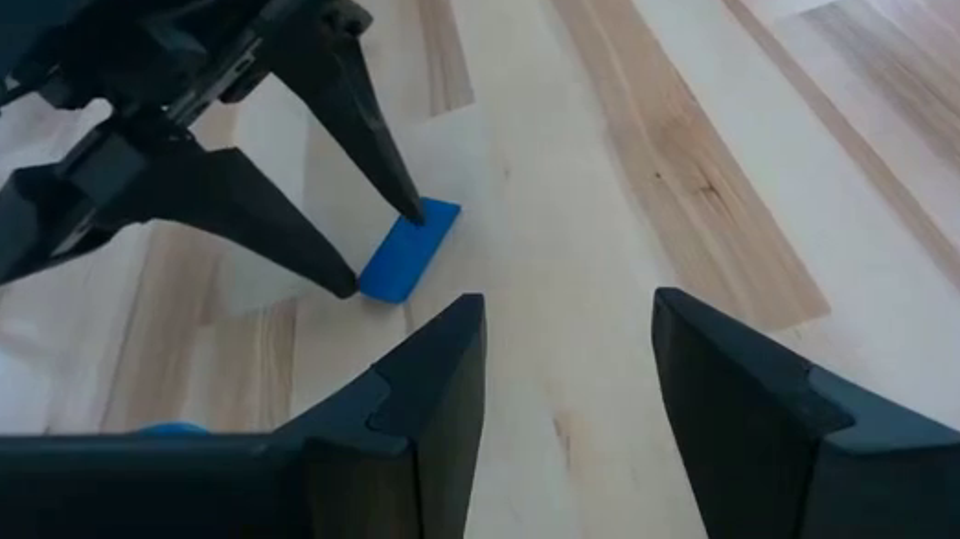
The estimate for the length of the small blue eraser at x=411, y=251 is 0.047 m.
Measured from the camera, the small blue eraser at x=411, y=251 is 0.232 m away.
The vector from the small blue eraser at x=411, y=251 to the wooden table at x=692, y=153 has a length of 0.115 m.
